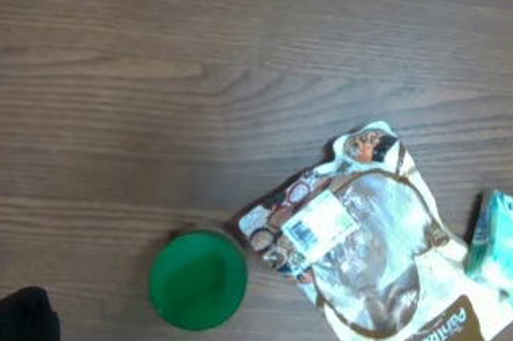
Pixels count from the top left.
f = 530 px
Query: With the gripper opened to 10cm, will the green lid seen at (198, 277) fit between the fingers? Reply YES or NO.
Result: YES.
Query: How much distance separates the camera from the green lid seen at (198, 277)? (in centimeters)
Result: Approximately 35.7cm.
